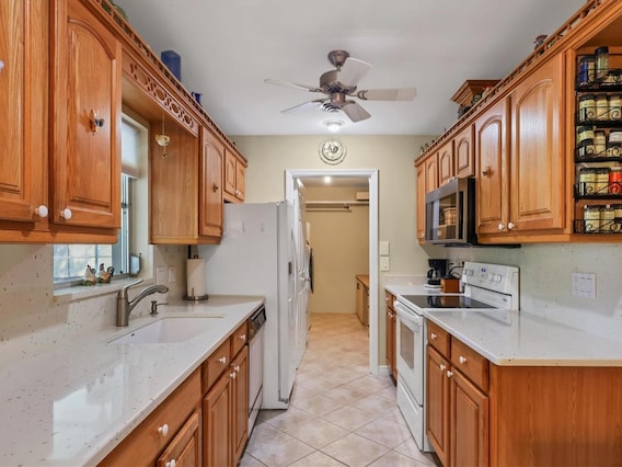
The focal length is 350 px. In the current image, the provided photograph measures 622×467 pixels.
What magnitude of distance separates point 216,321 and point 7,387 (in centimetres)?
104

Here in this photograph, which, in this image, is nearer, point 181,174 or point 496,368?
point 496,368

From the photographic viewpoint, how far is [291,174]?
3.65m

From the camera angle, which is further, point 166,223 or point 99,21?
point 166,223

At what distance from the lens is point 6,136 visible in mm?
874

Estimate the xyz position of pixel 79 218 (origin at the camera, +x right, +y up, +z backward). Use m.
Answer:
(-0.71, 0.05, -1.11)

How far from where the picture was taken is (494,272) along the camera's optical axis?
7.80 feet

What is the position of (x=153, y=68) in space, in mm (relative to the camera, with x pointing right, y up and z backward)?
(-727, 765, -1668)

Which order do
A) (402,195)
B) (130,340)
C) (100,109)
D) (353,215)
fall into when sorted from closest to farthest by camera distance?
(100,109) → (130,340) → (402,195) → (353,215)

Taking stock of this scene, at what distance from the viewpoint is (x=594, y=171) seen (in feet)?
4.41

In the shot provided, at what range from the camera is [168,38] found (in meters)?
1.98

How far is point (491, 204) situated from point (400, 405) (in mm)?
1683

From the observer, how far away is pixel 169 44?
2.04m

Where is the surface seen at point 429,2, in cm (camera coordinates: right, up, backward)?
(56, 108, -163)

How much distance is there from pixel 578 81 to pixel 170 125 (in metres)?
2.17

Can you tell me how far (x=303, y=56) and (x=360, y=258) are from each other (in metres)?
4.78

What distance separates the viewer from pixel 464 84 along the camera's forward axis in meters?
2.42

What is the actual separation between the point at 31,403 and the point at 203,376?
627 mm

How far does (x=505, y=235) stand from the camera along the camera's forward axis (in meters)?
1.89

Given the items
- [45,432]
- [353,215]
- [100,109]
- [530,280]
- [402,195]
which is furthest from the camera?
[353,215]

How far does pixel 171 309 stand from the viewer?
2.31 meters

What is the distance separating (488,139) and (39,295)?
233cm

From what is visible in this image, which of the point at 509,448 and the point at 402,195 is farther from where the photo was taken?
the point at 402,195
